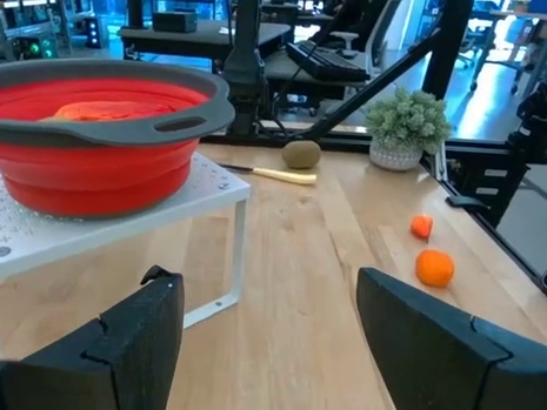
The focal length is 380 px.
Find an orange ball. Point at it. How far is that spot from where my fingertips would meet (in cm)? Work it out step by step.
Where the fingertips would meet: pixel (268, 281), depth: about 11.0 cm
Orange ball: pixel (435, 268), depth: about 42.8 cm
Forward = object depth - fingertip depth = 42.8 - 11.0 = 31.8 cm
Right of the fingertips: about 21.8 cm
Down from the fingertips: about 4.1 cm
Straight-line distance = sqrt(forward^2 + right^2 + down^2) = sqrt(31.8^2 + 21.8^2 + 4.1^2) = 38.8 cm
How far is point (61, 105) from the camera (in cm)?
34.3
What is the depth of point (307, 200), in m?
0.594
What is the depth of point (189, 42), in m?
1.164
